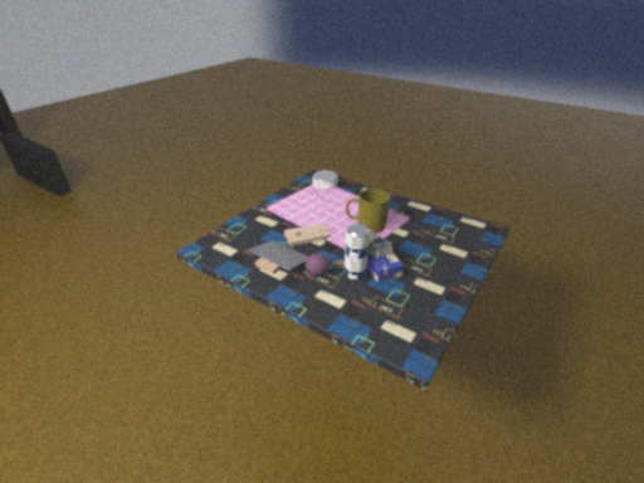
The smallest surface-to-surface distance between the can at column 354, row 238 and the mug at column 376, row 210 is 6.0in.
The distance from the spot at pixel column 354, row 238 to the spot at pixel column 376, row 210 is 8.4in.
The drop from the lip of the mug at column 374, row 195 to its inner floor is 3.8in.
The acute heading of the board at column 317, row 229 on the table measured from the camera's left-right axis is 20°.
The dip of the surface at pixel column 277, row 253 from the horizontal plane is 13°.
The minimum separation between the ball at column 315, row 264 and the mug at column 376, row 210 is 7.7in.
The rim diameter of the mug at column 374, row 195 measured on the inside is 3.2in.
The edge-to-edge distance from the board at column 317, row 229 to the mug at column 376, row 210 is 2.8in.
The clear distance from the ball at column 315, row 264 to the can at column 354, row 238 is 1.5in.
